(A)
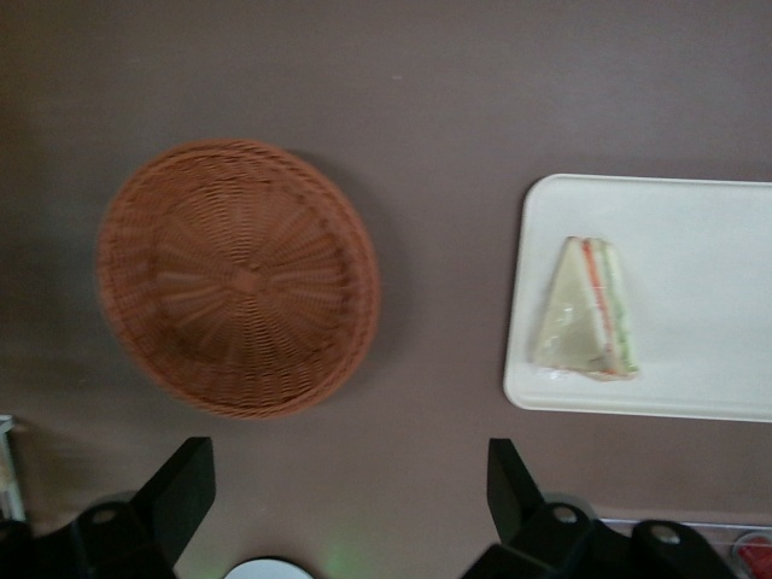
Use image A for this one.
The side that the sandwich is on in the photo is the right.
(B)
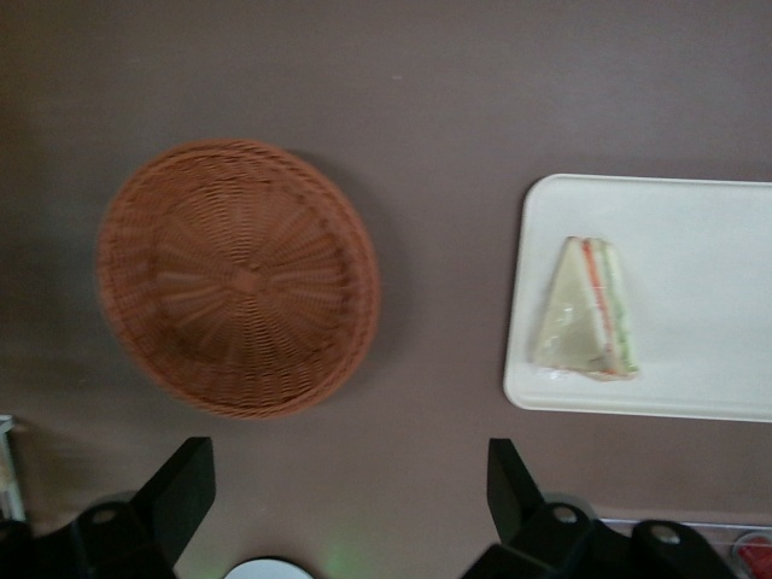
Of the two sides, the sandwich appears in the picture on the right.
